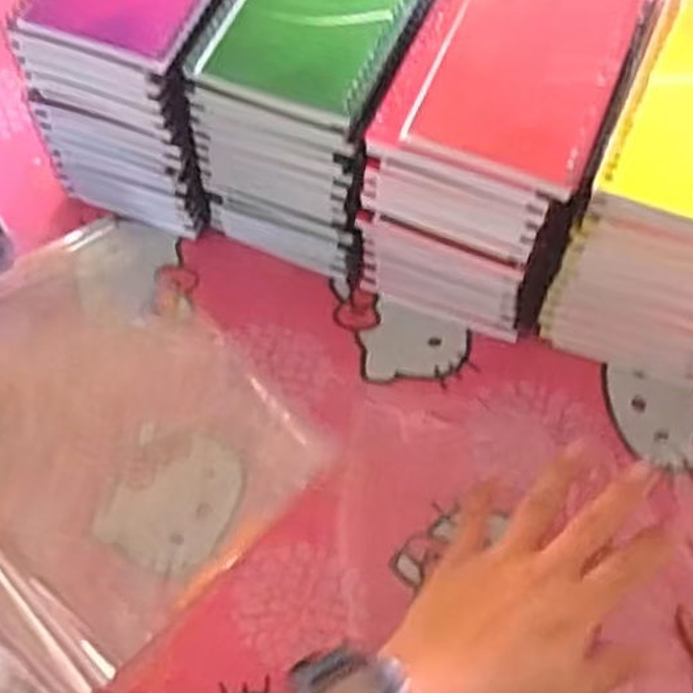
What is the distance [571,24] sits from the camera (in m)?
0.452

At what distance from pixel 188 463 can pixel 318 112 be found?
199 mm

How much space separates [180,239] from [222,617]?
22.9 centimetres

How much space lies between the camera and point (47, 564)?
0.475 metres

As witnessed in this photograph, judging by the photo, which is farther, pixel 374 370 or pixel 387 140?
pixel 374 370

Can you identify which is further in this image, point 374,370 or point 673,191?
point 374,370

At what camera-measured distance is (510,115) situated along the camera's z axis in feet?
1.399

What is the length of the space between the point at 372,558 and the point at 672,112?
257mm

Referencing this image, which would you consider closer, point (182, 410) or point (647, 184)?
point (647, 184)

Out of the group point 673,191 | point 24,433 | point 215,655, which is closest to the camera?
point 673,191

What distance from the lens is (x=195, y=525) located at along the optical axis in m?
0.485

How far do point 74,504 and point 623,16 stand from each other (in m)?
0.371

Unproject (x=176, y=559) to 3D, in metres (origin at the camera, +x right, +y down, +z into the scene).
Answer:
(-0.088, 0.111, 0.477)

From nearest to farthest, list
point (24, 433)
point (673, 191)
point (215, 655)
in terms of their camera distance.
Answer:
point (673, 191) < point (215, 655) < point (24, 433)

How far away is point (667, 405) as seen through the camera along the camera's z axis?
0.511m

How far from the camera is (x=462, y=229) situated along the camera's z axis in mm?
465

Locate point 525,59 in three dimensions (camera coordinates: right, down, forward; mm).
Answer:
(85, -137, 444)

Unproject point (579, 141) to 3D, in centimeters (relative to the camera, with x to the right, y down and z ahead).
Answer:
(10.4, -9.2, 41.9)

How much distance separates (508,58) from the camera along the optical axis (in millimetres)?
444

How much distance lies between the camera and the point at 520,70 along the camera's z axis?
44.0 cm

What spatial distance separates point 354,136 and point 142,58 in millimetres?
110

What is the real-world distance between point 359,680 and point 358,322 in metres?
0.232

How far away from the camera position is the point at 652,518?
16.88 inches
